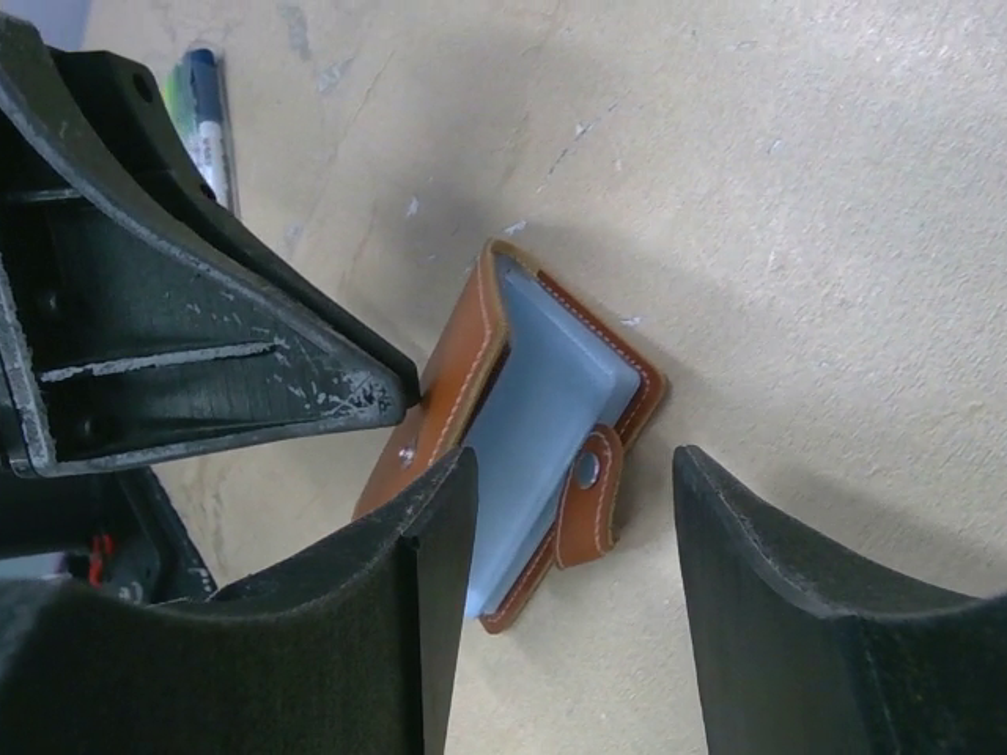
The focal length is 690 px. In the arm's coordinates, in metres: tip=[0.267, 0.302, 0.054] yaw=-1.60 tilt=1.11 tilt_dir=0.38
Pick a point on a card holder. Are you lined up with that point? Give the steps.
Card holder: at (542, 389)
Spot straight below the gripper: (676, 455)
Gap right in the image: about -0.036 m
Gap up in the image: about 0.018 m
Image right, in the arm's axes = (cos(yaw), sin(yaw)) = (cos(-1.60), sin(-1.60)) = (-0.029, -1.000)
Image up, in the arm's axes = (-sin(yaw), cos(yaw)) = (1.000, -0.029)
Move = gap right * image right + gap up * image up = -0.036 * (-0.029, -1.000) + 0.018 * (1.000, -0.029) = (0.019, 0.035) m
New position = tip + move = (0.267, 0.302) + (0.019, 0.035) = (0.286, 0.337) m
Length of the move = sqrt(0.019^2 + 0.035^2) = 0.040 m
Lined up (within 0.02 m)? 0.040 >= 0.02, so no
